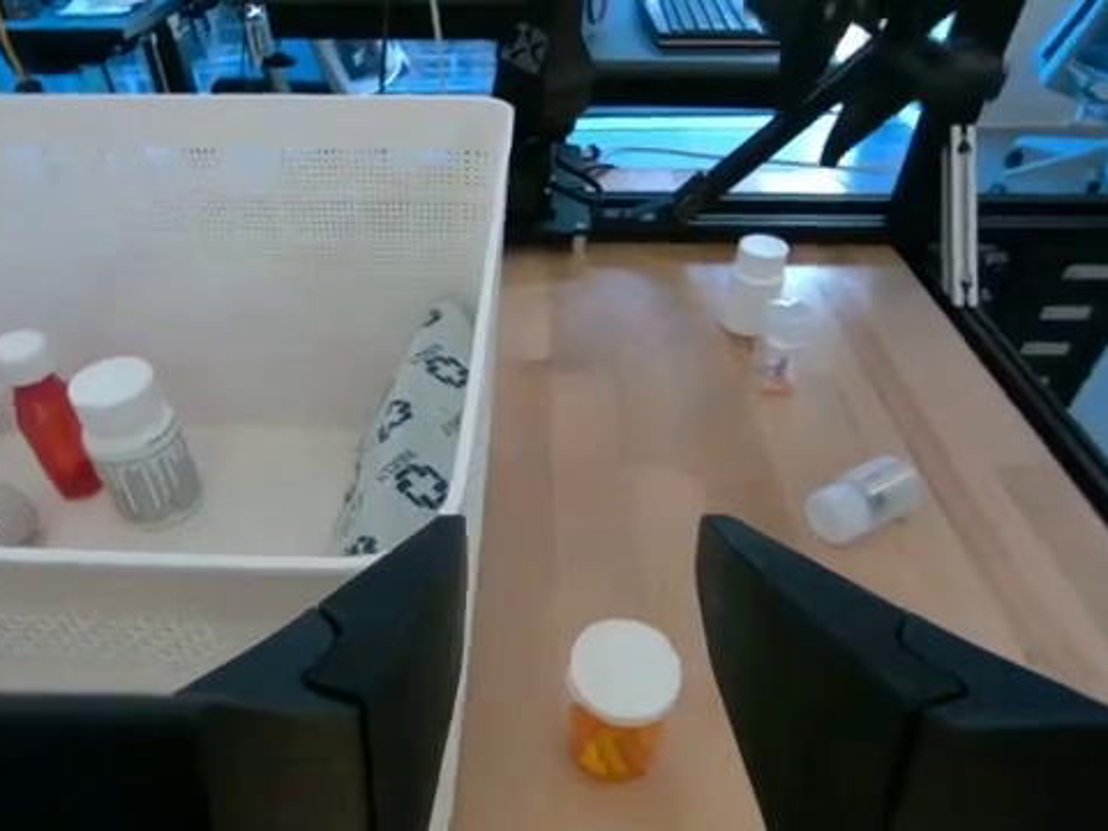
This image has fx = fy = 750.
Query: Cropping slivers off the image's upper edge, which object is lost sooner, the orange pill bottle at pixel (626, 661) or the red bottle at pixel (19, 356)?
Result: the red bottle
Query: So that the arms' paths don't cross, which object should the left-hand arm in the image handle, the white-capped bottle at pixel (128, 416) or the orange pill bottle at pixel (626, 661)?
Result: the white-capped bottle
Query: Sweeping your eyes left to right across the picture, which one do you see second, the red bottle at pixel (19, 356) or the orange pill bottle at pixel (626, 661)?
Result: the orange pill bottle
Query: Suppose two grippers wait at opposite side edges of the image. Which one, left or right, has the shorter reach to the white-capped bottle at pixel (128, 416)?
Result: left
